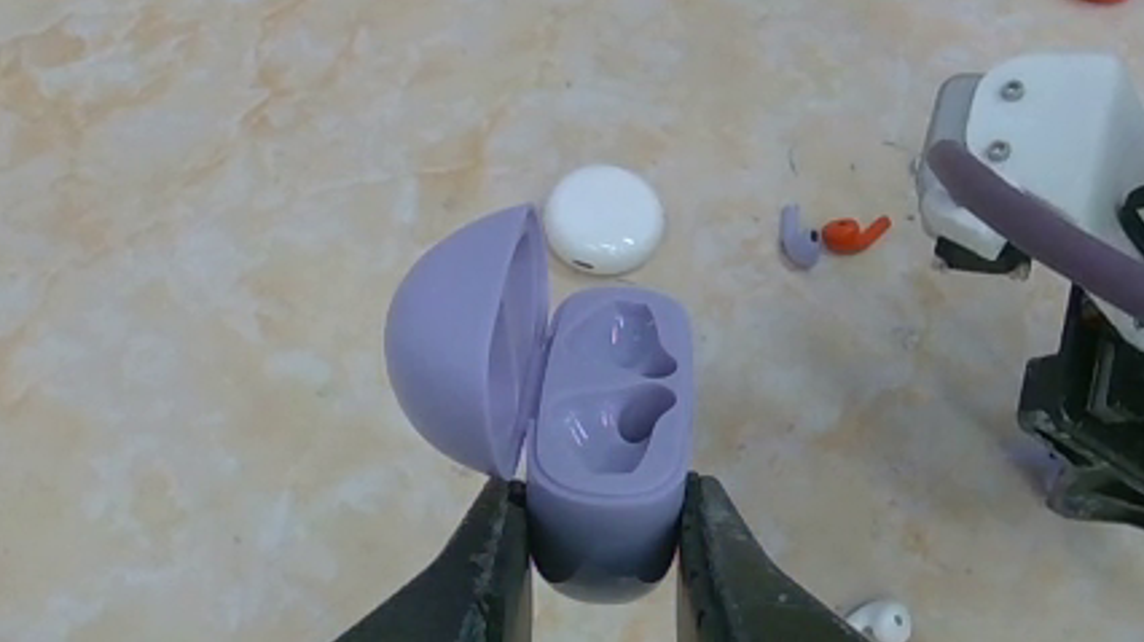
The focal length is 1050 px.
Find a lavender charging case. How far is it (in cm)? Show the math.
Pixel: (581, 393)
Endpoints: (439, 245), (677, 514)
Size in pixels = √((677 - 439)² + (514 - 245)²) = 359 px
Physical size ≈ 4.5 cm
Depth = focal length · physical size / size in pixels = 1050 · 4.5 / 359 = 13.2 cm
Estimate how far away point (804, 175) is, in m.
0.469
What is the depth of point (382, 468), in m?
0.387
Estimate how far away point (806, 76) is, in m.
0.499
